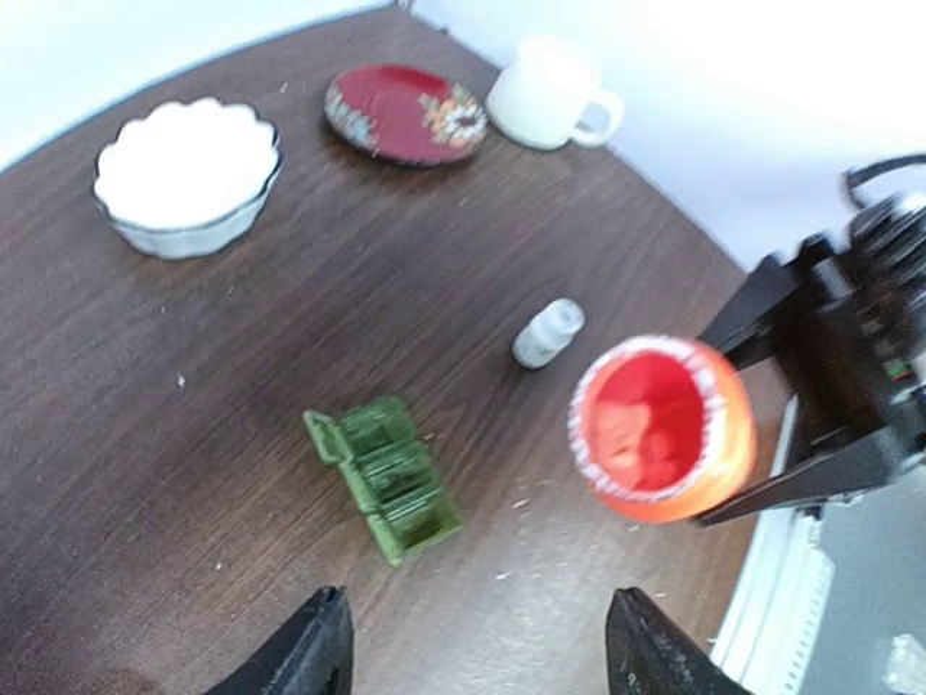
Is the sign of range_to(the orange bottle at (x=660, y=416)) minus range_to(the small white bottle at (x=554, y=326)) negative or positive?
negative
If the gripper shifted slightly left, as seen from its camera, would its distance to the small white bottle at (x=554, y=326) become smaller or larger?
larger
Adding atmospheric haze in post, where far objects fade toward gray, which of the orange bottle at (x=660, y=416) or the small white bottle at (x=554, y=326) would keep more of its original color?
the orange bottle
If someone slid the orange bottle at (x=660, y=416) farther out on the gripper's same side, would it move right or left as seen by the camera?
right
